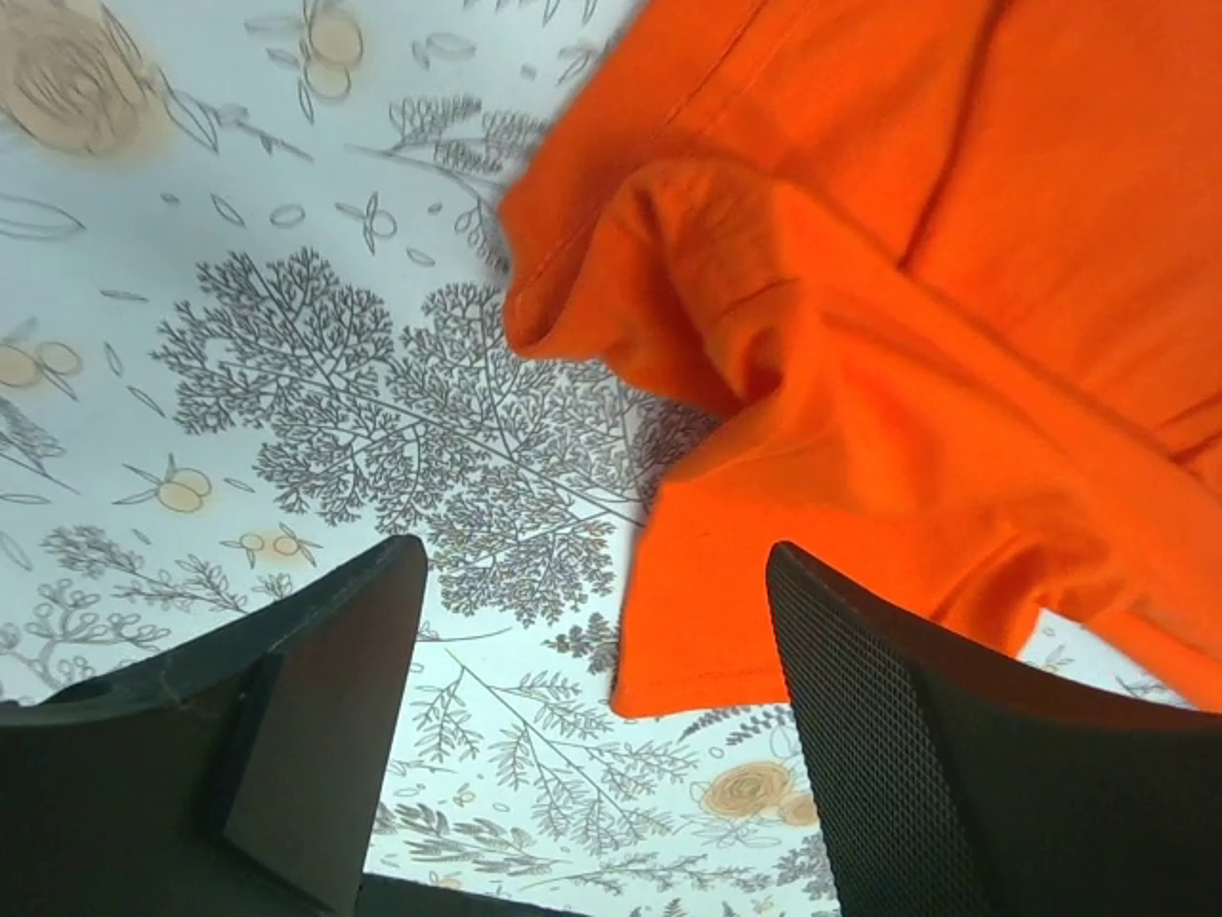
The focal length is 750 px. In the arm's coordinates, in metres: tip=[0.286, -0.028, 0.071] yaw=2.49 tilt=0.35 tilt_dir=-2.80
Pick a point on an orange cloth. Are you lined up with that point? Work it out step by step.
Orange cloth: pixel (905, 237)
Going straight down, the gripper lands at: (547, 408)
Gap right in the picture ≈ 0.089 m
Gap up in the picture ≈ 0.043 m
Picture right, in the arm's axes = (cos(yaw), sin(yaw)) = (cos(2.49), sin(2.49)) = (-0.795, 0.606)
Picture up, in the arm's axes = (-sin(yaw), cos(yaw)) = (-0.606, -0.795)
Move = gap right × picture right + gap up × picture up = 0.089 × (-0.795, 0.606) + 0.043 × (-0.606, -0.795) = (-0.097, 0.020) m
Target = tip + move = (0.286, -0.028) + (-0.097, 0.020) = (0.189, -0.008) m
Distance to move = √((-0.097)² + 0.020²) = 0.099 m
Lined up (within 0.02 m)? 0.099 ≥ 0.02, so no
